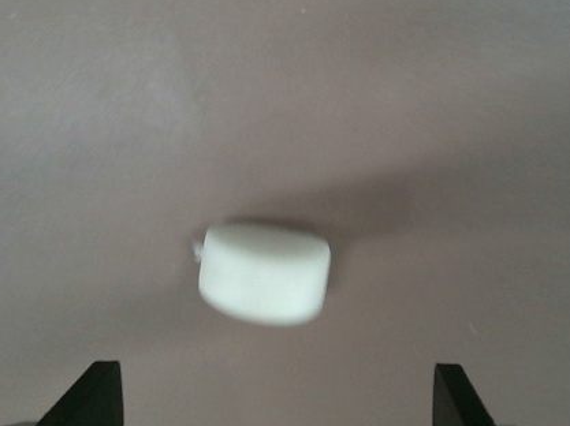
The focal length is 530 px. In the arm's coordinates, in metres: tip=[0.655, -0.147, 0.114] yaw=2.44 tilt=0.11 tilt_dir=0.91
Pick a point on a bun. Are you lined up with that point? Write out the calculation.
Bun: at (265, 271)
Spot straight below the gripper: (287, 294)
Gap right in the picture ~ -0.008 m
Gap up in the picture ~ 0.011 m
Picture right, in the arm's axes = (cos(yaw), sin(yaw)) = (cos(2.44), sin(2.44)) = (-0.764, 0.645)
Picture up, in the arm's axes = (-sin(yaw), cos(yaw)) = (-0.645, -0.764)
Move = gap right * picture right + gap up * picture up = -0.008 * (-0.764, 0.645) + 0.011 * (-0.645, -0.764) = (-0.001, -0.014) m
Goal = tip + move = (0.655, -0.147) + (-0.001, -0.014) = (0.654, -0.161) m
Distance to move = sqrt((-0.001)**2 + (-0.014)**2) = 0.014 m
Lined up (within 0.02 m)? 0.014 < 0.02, so yes
